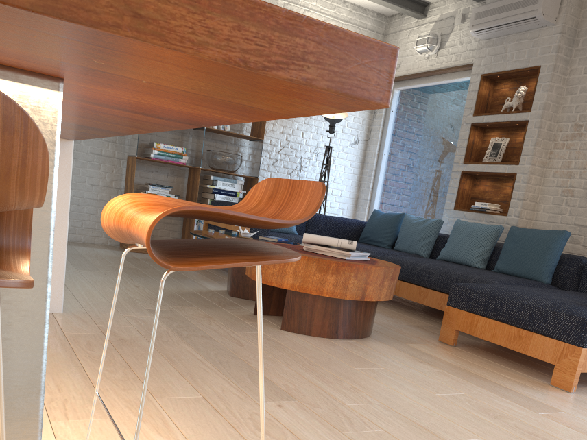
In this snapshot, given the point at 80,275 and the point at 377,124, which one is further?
the point at 377,124

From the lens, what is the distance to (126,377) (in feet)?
7.01

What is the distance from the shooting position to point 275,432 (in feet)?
5.93

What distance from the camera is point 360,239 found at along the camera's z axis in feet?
21.3

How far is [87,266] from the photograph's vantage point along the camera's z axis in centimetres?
468

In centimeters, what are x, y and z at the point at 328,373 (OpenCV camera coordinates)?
(16, 68, 261)

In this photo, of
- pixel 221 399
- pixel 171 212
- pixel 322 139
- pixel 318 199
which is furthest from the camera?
pixel 322 139

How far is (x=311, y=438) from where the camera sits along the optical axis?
1.80 m

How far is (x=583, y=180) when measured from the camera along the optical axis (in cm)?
498

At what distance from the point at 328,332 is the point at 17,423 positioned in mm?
2477

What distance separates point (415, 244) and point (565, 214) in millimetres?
1323

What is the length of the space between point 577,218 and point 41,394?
15.9ft

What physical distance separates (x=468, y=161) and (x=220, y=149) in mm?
2648

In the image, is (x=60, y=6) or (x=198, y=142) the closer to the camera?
(x=60, y=6)

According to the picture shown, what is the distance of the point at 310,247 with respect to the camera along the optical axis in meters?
3.62

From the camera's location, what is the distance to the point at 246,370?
97.0 inches

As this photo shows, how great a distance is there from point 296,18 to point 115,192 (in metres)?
5.94

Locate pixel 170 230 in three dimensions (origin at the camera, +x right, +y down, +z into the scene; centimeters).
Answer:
(-135, 12, 667)

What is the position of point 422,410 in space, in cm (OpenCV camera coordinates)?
(51, 74, 227)

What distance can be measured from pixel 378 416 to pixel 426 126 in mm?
5274

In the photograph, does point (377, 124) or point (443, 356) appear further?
point (377, 124)

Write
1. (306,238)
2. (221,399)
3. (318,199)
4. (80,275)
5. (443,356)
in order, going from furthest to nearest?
(80,275), (306,238), (443,356), (221,399), (318,199)

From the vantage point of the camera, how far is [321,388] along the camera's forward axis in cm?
236
